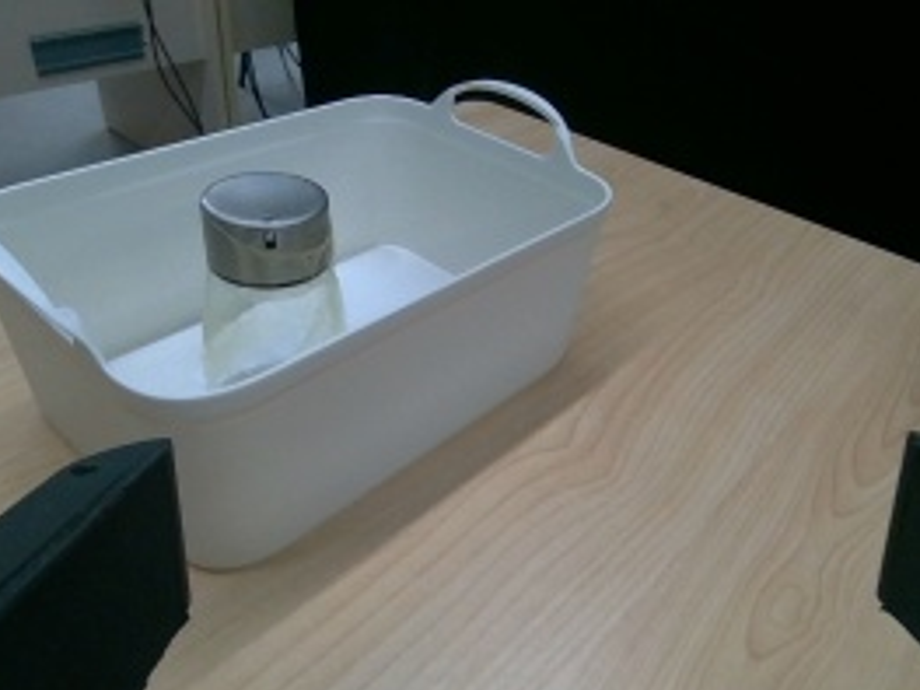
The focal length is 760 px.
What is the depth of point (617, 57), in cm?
97.6
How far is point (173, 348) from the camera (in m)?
0.40
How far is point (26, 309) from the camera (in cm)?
27.4
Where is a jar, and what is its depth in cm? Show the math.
Pixel: (274, 299)
Edges: (209, 280), (335, 277)
Apparent size = √((335 - 209)² + (280 - 277)²) = 126 px
True size ≈ 5.1 cm
Depth = focal length · true size / apparent size = 760 · 5.1 / 126 = 30.8 cm
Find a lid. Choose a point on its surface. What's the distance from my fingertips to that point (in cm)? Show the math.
Where the fingertips would meet: pixel (516, 471), depth ≈ 11.4 cm
Lid: pixel (264, 208), depth ≈ 29.4 cm
Ahead = object depth - fingertip depth = 29.4 - 11.4 = 18.0 cm
Right of the fingertips ≈ -8.2 cm
Down from the fingertips ≈ -9.0 cm
Total distance = √(ahead² + right² + down²) = √(18.0² + (-8.2)² + (-9.0)²) = 21.7 cm
